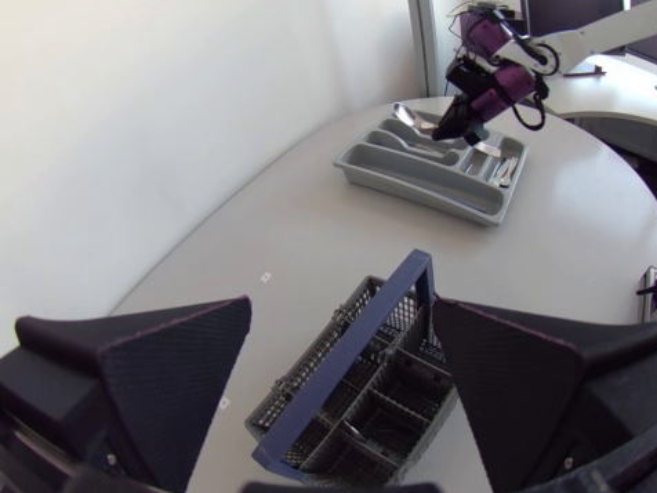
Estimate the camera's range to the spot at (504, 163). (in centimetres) 59.1 cm, roughly.
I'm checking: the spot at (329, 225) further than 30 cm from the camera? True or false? True
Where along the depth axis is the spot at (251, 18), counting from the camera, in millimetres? Close to 585 mm.
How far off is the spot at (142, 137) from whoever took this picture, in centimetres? Estimated at 52.8 cm.
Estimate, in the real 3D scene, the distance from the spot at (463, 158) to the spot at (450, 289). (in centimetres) About 28.6 cm apart.
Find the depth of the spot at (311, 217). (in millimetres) Close to 626 mm.
